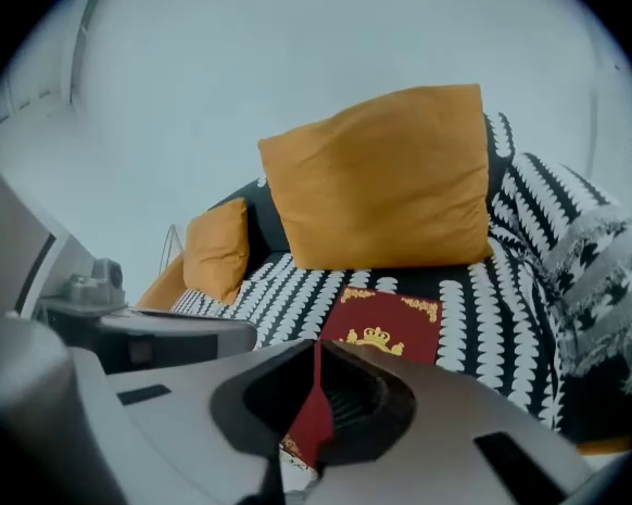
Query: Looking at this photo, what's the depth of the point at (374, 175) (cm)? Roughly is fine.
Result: 25 cm
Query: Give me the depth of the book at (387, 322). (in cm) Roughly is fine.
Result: 20 cm
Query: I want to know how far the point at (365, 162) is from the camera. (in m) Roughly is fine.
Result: 0.25 m
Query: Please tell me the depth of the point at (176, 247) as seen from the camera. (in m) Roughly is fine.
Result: 0.98 m
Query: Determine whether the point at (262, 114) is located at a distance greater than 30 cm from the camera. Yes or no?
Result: Yes
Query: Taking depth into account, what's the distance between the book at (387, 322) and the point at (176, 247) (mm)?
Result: 1344 mm
